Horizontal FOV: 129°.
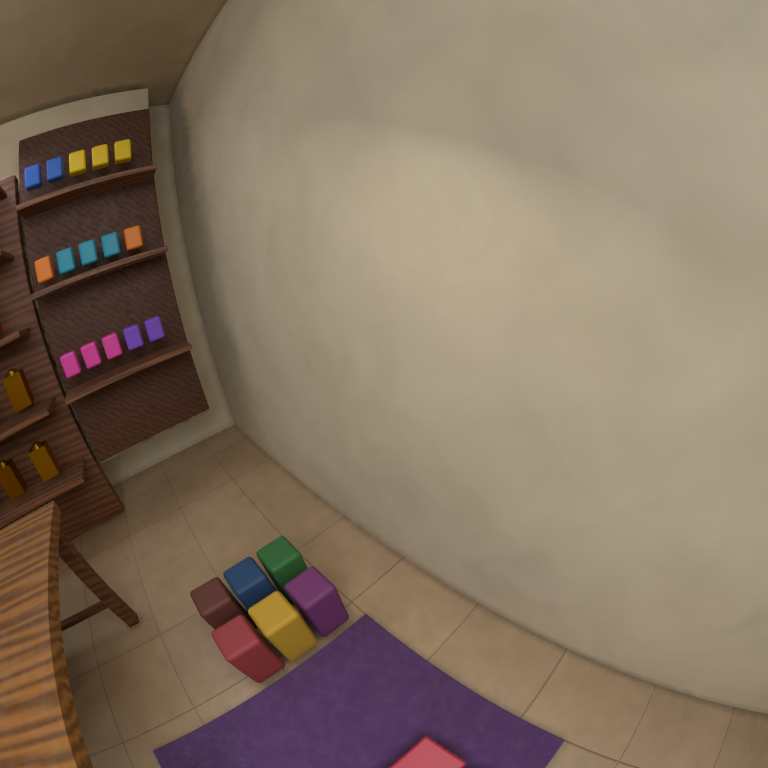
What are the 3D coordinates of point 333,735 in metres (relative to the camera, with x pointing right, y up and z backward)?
(-0.179, -1.249, -0.736)

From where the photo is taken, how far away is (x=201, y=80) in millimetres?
1243

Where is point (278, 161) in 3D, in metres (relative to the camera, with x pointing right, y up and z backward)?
(-0.397, 0.837, -1.050)

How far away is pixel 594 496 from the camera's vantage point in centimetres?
69.0

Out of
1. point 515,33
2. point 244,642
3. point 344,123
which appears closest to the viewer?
point 515,33

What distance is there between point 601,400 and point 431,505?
0.766 metres

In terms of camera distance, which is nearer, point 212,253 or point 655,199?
point 655,199

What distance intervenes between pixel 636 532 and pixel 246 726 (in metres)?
1.476

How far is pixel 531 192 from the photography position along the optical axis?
547mm

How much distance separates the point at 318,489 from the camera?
1.979m

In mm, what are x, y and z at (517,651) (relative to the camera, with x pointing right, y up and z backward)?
(528, -1058, -981)

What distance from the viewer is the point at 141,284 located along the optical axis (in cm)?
165.9

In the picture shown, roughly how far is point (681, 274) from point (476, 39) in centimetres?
62.4

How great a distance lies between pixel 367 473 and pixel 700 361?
1275 millimetres

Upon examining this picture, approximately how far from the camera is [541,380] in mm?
702

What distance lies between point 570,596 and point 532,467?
1.735ft

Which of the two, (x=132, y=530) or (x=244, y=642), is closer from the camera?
(x=244, y=642)

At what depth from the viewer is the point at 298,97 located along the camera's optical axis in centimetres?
84.1

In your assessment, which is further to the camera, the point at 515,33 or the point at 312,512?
the point at 312,512

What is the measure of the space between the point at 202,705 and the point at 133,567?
103.9cm

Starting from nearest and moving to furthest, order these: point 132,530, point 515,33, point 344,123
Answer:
1. point 515,33
2. point 344,123
3. point 132,530

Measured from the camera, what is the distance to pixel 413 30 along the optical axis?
498mm

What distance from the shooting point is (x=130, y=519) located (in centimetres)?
184.1
